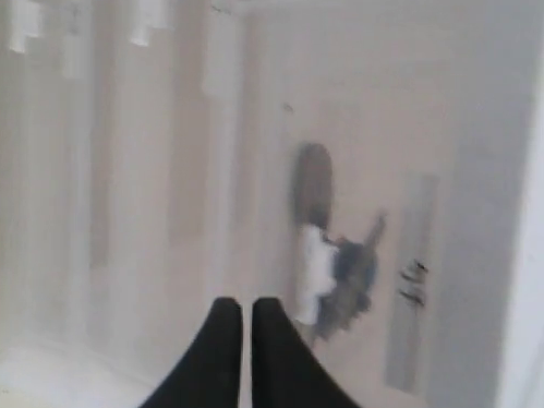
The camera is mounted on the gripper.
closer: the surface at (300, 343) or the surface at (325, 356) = The surface at (300, 343)
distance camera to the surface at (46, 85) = 26.8 centimeters
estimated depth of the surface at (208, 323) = 10.2 centimeters
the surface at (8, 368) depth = 26.9 centimeters
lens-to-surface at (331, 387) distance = 8.2 centimeters
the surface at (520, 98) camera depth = 14.0 centimeters
